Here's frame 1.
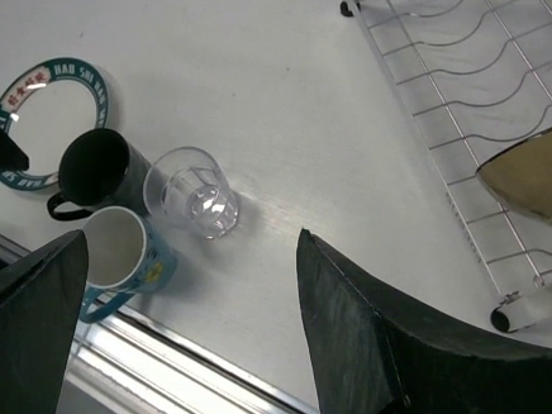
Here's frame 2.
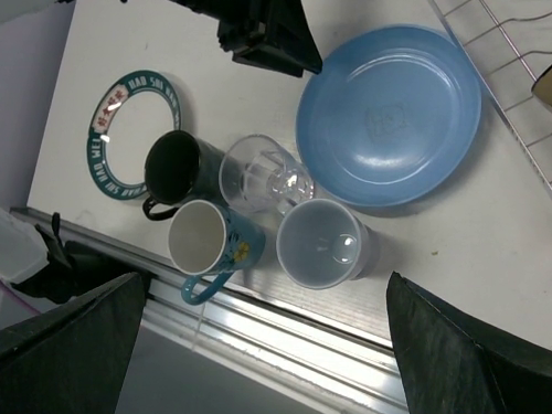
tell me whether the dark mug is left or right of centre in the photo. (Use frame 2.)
Left.
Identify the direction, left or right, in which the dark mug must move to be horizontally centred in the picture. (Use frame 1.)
Right.
